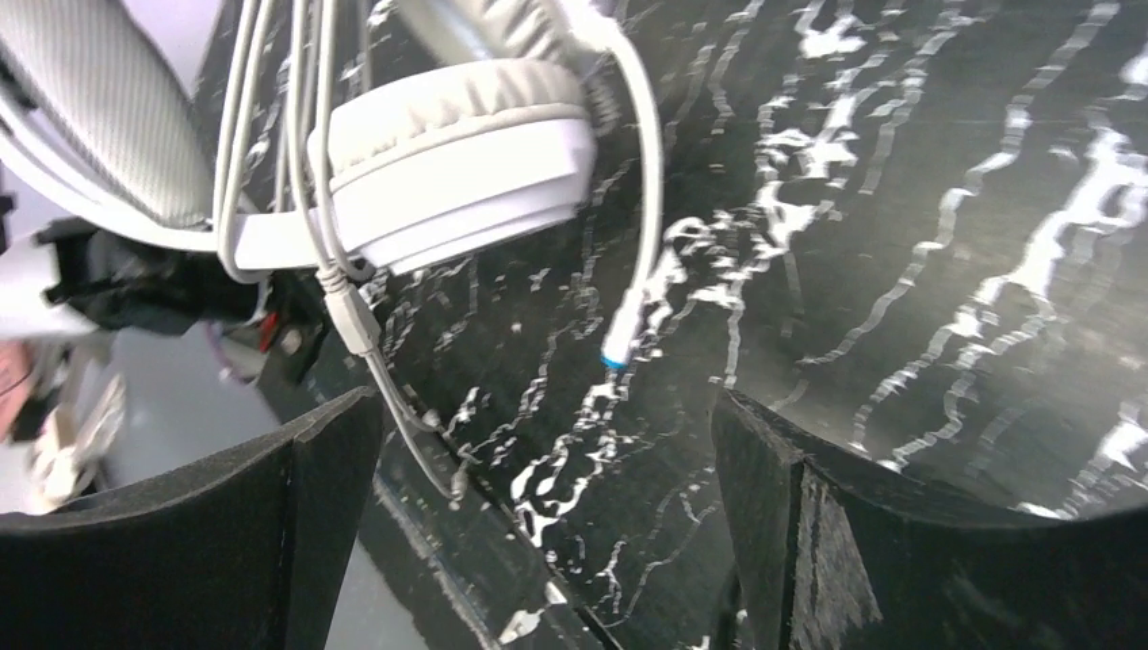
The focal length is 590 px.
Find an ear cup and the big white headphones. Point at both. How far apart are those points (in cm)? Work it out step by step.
Ear cup: pixel (456, 102), depth ~ 17.3 cm
Big white headphones: pixel (448, 161), depth ~ 17.5 cm
Difference across the image ~ 1.7 cm
Depth difference = 17.5 - 17.3 = 0.2 cm
Distance = sqrt(difference across the image**2 + depth difference**2) = sqrt(1.7**2 + 0.2**2) = 1.7 cm
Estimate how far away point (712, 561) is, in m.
0.30
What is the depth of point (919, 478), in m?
0.25
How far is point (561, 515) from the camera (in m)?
0.35
